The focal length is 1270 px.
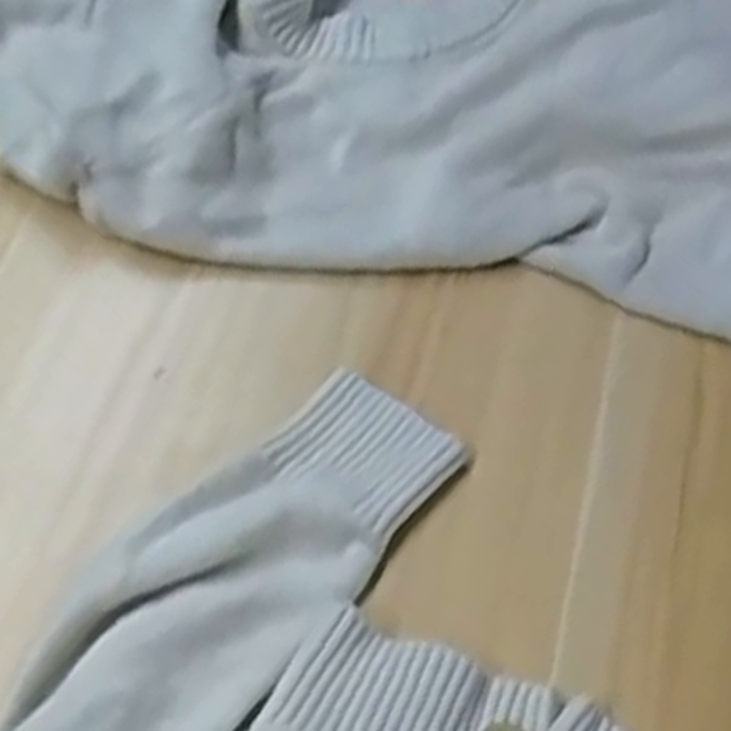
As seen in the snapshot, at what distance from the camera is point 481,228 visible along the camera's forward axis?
749mm

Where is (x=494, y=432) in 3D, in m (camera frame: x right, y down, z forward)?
(0.070, 0.036, 0.681)

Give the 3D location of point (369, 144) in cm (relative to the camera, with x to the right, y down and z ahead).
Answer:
(0.3, -13.6, 78.0)

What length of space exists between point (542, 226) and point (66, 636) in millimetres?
356

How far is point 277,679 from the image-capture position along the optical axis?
23.31 inches

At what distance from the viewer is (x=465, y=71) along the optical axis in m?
0.798

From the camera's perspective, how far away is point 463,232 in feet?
2.451

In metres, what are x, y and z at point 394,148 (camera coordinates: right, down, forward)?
(0.018, -0.132, 0.776)

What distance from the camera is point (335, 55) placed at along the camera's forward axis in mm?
818

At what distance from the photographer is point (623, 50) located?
2.574ft

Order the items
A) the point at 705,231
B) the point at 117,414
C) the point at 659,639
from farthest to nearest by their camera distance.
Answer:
the point at 705,231, the point at 117,414, the point at 659,639

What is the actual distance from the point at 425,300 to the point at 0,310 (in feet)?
0.773

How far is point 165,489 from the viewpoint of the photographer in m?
0.643

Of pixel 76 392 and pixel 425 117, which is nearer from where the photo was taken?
pixel 76 392

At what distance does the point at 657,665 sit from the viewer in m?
0.605

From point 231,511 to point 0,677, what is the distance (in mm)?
129

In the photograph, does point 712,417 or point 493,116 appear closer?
point 712,417

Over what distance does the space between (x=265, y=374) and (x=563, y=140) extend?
0.231 m

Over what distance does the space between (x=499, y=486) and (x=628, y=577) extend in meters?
0.081

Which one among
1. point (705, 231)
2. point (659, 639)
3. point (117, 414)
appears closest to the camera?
point (659, 639)

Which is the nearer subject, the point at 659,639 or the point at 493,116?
the point at 659,639

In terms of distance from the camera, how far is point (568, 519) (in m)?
0.650

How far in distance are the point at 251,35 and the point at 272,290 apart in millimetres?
181
